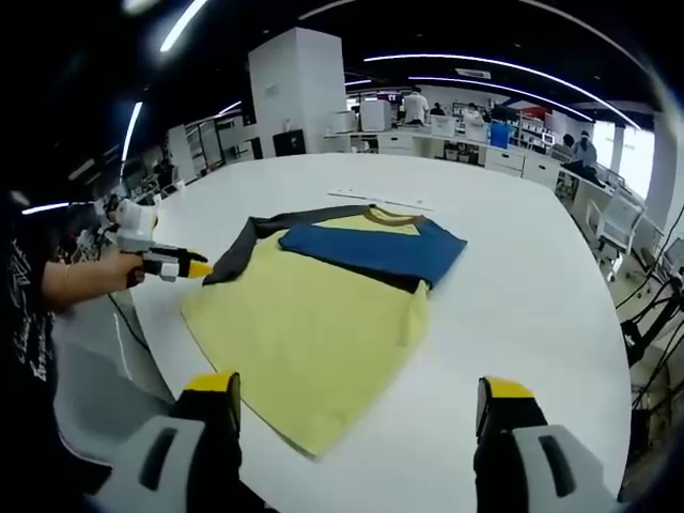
distance the point at column 276, row 218 to the point at column 339, row 202 (mm) = 165
depth of the point at column 180, row 261 (mm) = 279
the point at column 359, row 277 rearward offset from the point at column 347, row 421 (mm) = 151
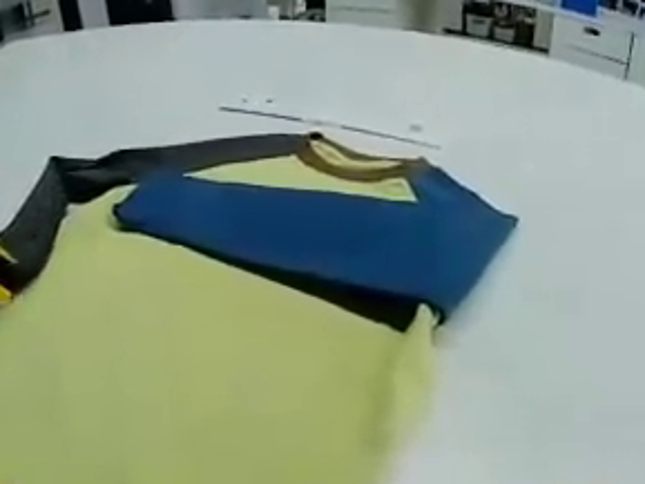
distance the point at column 626, row 126 to the point at column 170, row 407 (mm) = 716
depth of the point at column 170, row 407 (mm) = 233
the point at column 536, row 99 rearward offset from the point at column 217, row 424 (mm) = 429
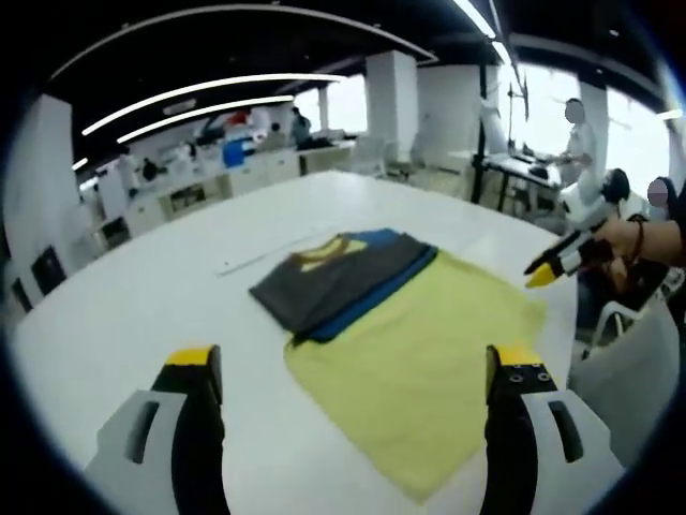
distance the point at column 282, row 376 to the point at column 261, row 65 (mm) = 5569
depth of the point at column 261, row 65 (mm) = 3409
the point at column 256, row 119 rearward offset from the point at column 515, row 321 (mm) = 4822
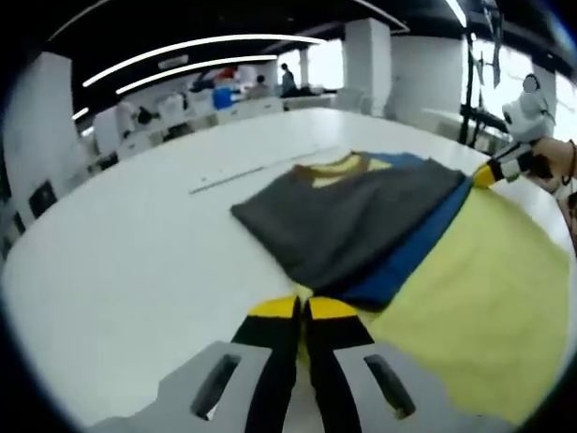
distance the point at column 178, row 275 to the point at column 162, row 220 (mm) = 108
depth of the point at column 178, row 275 (mm) = 151
the point at column 331, row 42 rearward offset from the point at column 315, row 230 (mm) = 3540
